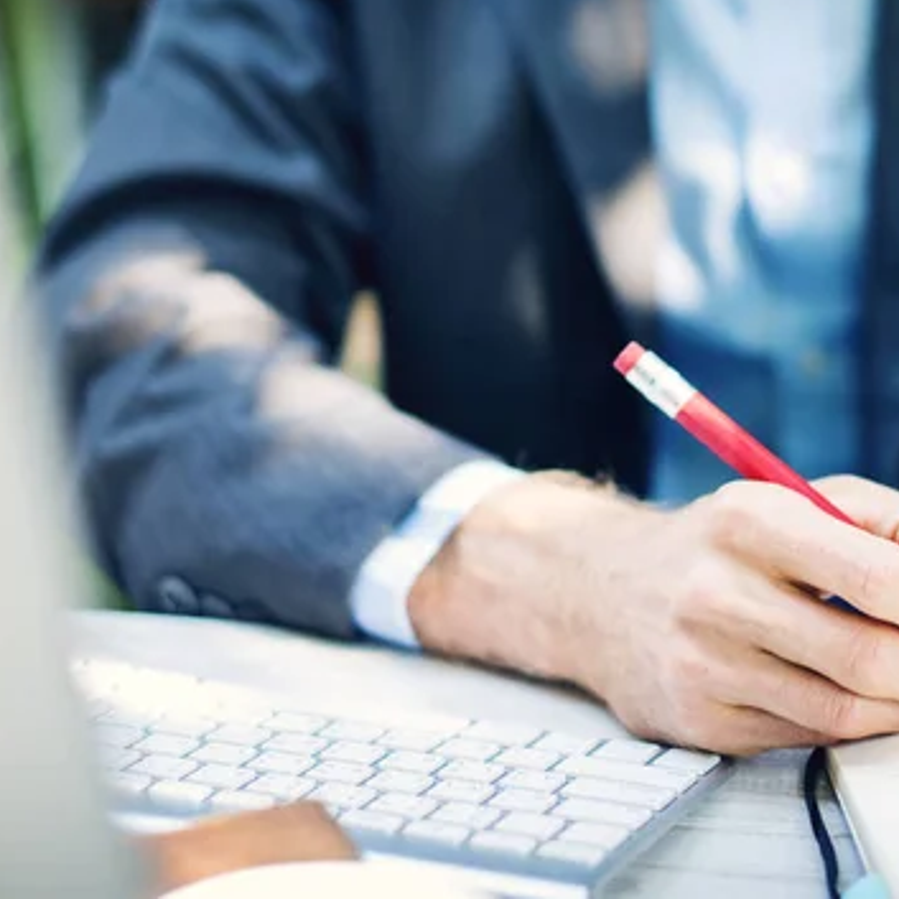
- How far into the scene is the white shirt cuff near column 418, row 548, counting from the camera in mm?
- 789 mm.
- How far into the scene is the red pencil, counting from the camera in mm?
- 703 mm.
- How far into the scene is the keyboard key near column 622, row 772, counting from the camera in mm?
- 675 mm.
